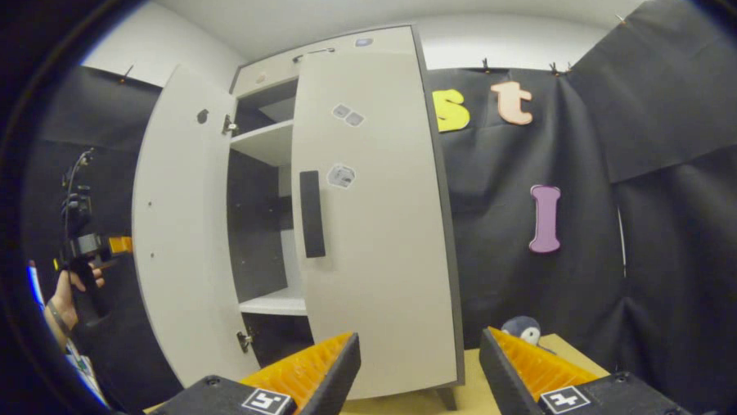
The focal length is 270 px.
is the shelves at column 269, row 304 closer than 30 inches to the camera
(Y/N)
Y.

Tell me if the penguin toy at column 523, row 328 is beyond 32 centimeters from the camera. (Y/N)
Y.

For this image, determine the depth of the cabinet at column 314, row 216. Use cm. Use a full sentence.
The cabinet at column 314, row 216 is at a depth of 43.5 centimeters.

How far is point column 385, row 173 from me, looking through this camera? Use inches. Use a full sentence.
From the lens, point column 385, row 173 is about 18.1 inches away.

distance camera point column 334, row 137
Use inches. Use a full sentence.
The distance from the camera to point column 334, row 137 is 18.4 inches.

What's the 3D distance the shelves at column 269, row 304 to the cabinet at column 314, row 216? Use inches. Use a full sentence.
The actual distance between the shelves at column 269, row 304 and the cabinet at column 314, row 216 is close to 12.5 inches.

